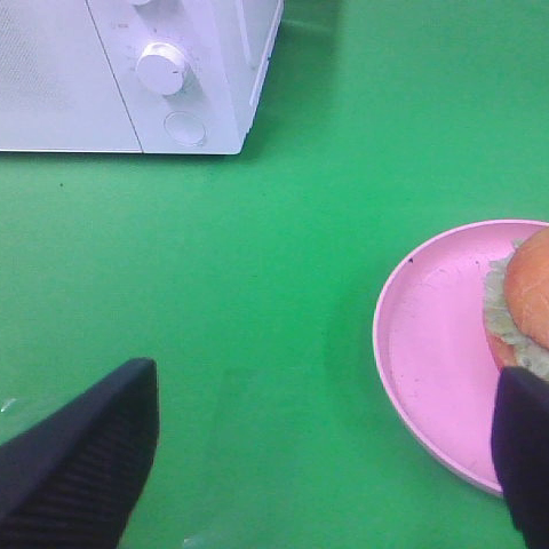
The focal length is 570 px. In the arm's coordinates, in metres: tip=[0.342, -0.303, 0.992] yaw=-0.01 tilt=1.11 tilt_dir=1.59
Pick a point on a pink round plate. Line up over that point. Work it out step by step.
Pink round plate: pixel (434, 344)
Going straight down, the gripper lands: below the image
Gap right in the image ≈ 0.066 m
Gap up in the image ≈ 0.163 m
Image right, in the arm's axes = (cos(yaw), sin(yaw)) = (cos(-0.01), sin(-0.01)) = (1.000, -0.010)
Image up, in the arm's axes = (-sin(yaw), cos(yaw)) = (0.010, 1.000)
Move = gap right * image right + gap up * image up = 0.066 * (1.000, -0.010) + 0.163 * (0.010, 1.000) = (0.068, 0.162) m
Goal = tip + move = (0.342, -0.303) + (0.068, 0.162) = (0.410, -0.141) m
Length of the move = sqrt(0.068^2 + 0.162^2) = 0.176 m
Already lined up (within 0.02 m)? 0.176 >= 0.02, so no
